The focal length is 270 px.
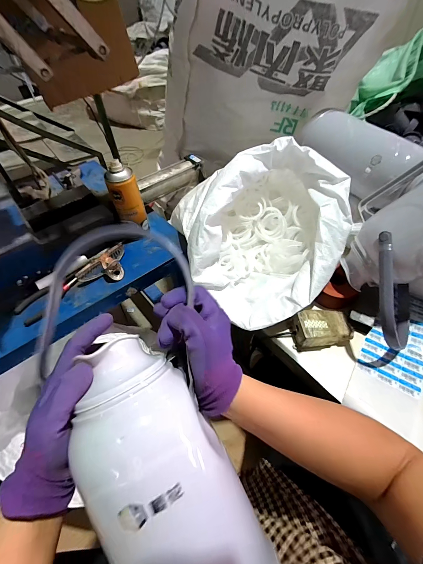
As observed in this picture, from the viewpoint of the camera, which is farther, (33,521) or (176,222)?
(176,222)

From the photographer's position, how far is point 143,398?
274mm

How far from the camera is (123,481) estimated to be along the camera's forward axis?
0.780 ft

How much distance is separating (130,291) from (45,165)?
1.744 m

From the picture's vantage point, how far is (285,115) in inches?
30.59

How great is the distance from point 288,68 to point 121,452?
84.2 cm

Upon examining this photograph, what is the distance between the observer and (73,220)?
59.5cm

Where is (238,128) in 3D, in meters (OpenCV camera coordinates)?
(0.080, -0.460, 0.817)

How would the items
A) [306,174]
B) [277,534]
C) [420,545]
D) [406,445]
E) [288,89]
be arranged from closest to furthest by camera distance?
[420,545] < [406,445] < [277,534] < [306,174] < [288,89]

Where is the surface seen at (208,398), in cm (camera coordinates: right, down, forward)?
(-0.3, 12.6, 29.6)

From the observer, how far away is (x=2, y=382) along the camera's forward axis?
1.800ft

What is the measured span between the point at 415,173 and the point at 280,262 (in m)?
0.297

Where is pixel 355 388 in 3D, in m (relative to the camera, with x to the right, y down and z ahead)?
(0.260, 0.193, 0.492)

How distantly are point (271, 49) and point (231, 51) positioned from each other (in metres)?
0.095

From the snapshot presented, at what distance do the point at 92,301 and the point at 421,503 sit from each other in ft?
1.857

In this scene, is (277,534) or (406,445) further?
(277,534)

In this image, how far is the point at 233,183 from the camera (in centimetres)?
55.8

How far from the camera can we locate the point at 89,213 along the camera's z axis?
606mm

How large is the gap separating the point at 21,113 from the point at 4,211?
76.20 inches

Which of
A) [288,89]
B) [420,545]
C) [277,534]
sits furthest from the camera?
[288,89]

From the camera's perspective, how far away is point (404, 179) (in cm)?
52.8

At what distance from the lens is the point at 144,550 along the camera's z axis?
22.2 cm

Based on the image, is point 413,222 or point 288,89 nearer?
point 413,222
